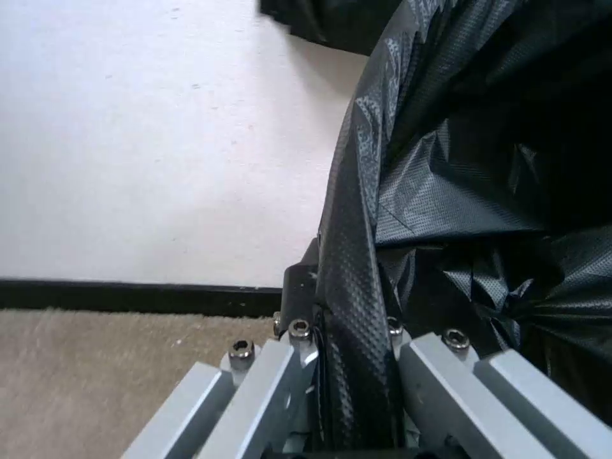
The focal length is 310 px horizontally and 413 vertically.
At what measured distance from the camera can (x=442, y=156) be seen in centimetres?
17.2

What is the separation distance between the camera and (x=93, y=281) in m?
0.540

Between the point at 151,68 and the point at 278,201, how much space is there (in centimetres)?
22.6

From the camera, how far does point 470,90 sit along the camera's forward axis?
159mm

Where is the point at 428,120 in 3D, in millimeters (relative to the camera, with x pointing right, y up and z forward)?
(65, 44, 163)

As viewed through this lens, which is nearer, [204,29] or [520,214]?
[520,214]

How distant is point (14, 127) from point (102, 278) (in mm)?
211

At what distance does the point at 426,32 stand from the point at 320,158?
0.343 m

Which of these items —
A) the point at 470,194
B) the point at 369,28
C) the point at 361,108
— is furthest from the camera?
the point at 369,28

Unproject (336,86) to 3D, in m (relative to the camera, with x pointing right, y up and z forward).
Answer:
(0.044, 0.152, 0.431)

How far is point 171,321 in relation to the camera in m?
0.578

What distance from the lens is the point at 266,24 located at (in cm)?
38.8

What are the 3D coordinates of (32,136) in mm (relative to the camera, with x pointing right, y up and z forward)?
(-375, 99, 423)

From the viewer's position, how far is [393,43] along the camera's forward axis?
13.5cm

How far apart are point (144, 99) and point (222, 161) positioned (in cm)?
12.0

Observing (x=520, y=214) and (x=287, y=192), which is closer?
(x=520, y=214)

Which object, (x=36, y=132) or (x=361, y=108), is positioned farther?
(x=36, y=132)

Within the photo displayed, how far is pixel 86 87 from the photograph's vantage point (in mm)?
402

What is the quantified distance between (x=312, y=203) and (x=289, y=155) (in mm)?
75

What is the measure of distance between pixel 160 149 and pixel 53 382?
0.324 meters

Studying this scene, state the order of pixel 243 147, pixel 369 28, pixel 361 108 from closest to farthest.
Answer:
pixel 361 108 < pixel 369 28 < pixel 243 147

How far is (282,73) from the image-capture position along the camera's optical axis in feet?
1.368

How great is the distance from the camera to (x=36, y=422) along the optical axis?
0.443m
